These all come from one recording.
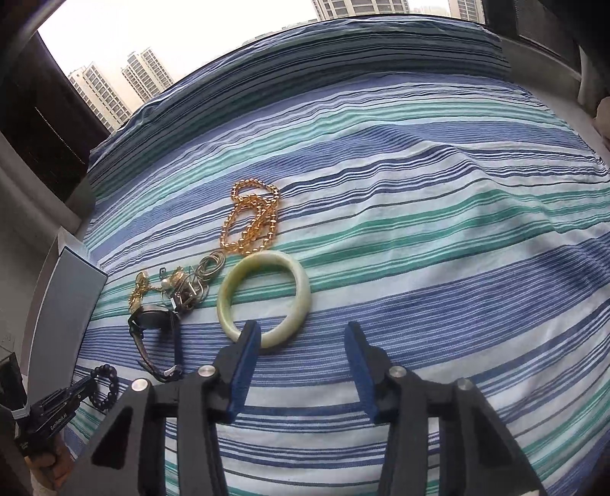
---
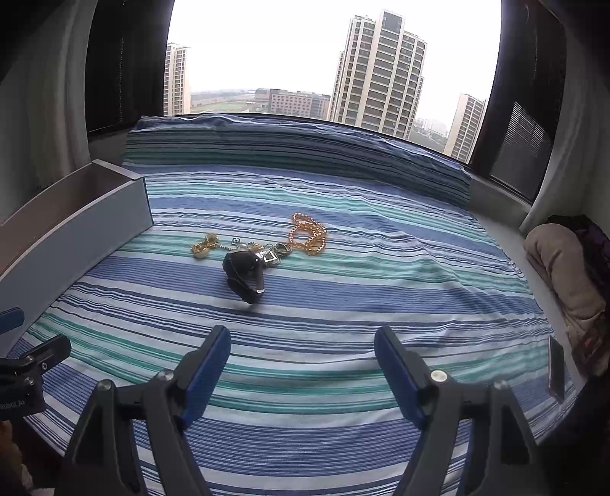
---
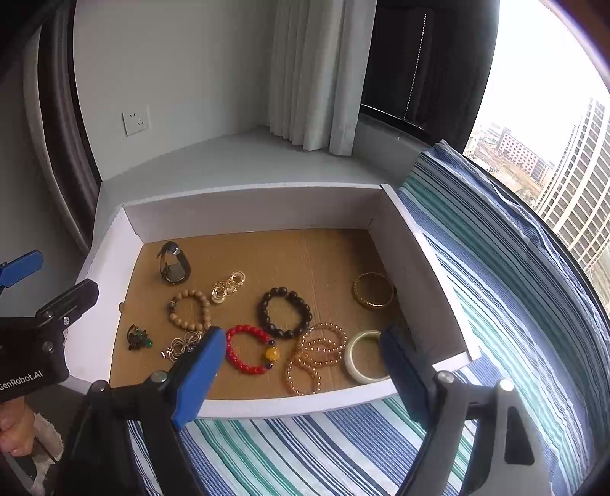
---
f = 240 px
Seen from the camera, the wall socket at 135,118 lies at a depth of 50.5 centimetres.
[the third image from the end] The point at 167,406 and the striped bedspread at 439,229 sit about 19.8 centimetres from each other.
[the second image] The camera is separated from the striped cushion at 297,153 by 62.3 centimetres.
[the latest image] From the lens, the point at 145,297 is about 31.5 centimetres away.
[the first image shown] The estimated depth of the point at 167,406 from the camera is 6.3 centimetres.
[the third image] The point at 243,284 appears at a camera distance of 34.7 centimetres.
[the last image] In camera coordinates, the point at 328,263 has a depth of 38.4 centimetres.
